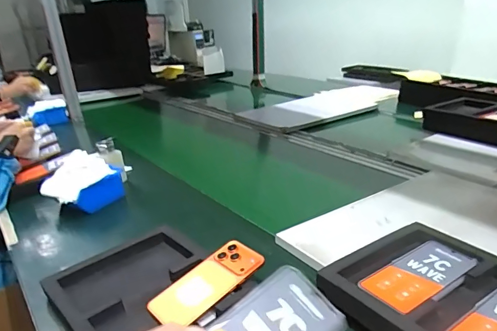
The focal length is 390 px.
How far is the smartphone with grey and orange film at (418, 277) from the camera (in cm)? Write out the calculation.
Edge pixels: (358, 285), (477, 261)
Actual size ≈ 16.1 cm
Apparent size = √((477 − 358)² + (285 − 261)²) = 121 px
Distance = focal length × actual size ÷ apparent size = 390 × 16.1 ÷ 121 = 51.9 cm
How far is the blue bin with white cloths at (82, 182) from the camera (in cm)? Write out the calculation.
Edge pixels: (58, 168), (121, 197)
Actual size ≈ 15.6 cm
Apparent size = √((121 − 58)² + (197 − 168)²) = 69 px
Distance = focal length × actual size ÷ apparent size = 390 × 15.6 ÷ 69 = 88.2 cm
